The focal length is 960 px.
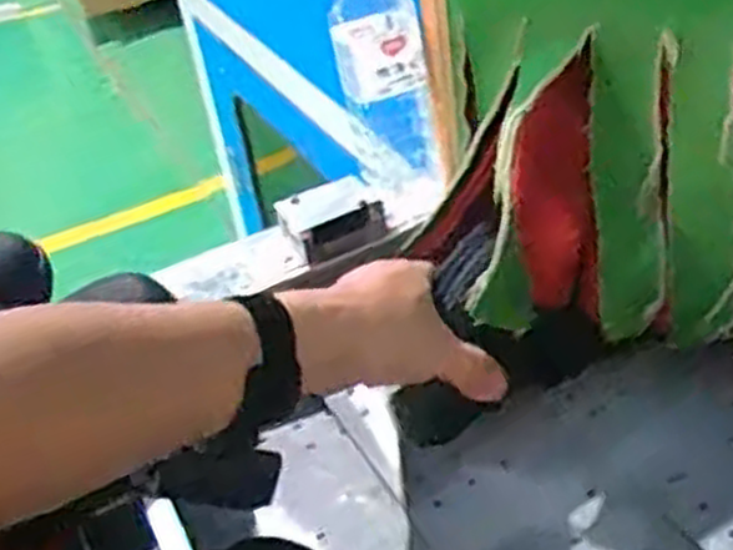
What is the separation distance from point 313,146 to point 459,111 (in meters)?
0.758

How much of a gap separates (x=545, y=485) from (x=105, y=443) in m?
0.292

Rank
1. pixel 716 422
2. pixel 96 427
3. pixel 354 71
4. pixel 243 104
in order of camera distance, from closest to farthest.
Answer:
pixel 96 427 → pixel 716 422 → pixel 354 71 → pixel 243 104

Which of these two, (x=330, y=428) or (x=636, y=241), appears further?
(x=330, y=428)

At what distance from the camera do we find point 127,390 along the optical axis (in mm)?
430

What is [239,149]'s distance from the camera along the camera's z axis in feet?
4.980

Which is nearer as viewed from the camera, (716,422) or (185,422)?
(185,422)

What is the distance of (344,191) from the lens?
0.771m

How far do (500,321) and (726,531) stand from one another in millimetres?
177

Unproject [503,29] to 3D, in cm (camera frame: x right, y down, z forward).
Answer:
(9.7, -17.5, 67.0)

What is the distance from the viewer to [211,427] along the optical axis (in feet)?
1.556

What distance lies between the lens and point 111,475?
0.444m

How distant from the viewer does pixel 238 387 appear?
1.535 feet

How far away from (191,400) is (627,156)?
1.156 feet

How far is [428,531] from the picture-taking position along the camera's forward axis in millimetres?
611

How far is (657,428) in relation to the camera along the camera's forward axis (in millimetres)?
612

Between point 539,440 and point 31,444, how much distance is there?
339mm

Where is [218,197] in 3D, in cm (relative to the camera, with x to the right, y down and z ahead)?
(-37.4, -20.0, 248.3)

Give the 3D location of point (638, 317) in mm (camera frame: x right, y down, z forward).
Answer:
(174, 27, 609)

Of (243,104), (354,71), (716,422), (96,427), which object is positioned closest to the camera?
(96,427)

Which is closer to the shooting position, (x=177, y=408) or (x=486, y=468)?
(x=177, y=408)

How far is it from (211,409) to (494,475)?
0.233 metres

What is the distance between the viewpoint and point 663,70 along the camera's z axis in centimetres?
61.3
